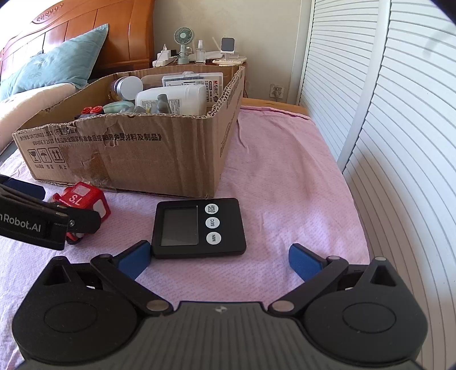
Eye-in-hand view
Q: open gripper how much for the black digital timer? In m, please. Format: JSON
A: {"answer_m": 0.069}
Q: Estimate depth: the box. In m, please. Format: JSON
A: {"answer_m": 0.153}
